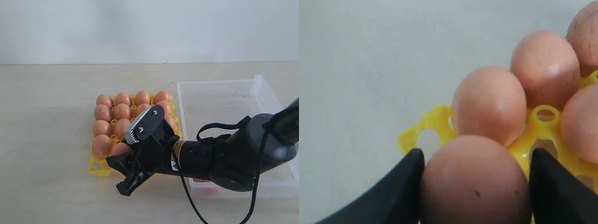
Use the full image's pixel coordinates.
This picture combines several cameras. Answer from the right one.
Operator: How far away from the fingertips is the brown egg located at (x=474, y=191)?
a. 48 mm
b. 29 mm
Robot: b
